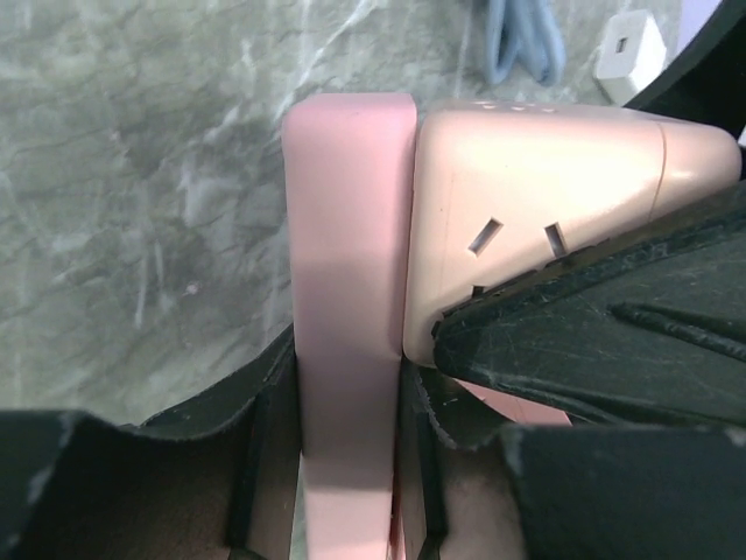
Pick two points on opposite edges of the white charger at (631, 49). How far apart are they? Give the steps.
Actual size ≈ 6.2 cm
Opposite edges: (595, 77), (659, 30)
Size in pixels = √((659 - 595)² + (77 - 30)²) = 79 px
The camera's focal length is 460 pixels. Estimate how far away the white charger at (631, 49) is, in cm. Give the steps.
Distance = focal length · actual size / size in pixels = 460 · 6.2 / 79 = 36.1 cm
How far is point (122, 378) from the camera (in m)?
0.160
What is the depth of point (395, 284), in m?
0.098
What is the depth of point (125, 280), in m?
0.154
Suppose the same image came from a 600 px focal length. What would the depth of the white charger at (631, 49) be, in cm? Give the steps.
Distance = focal length · actual size / size in pixels = 600 · 6.2 / 79 = 47.1 cm
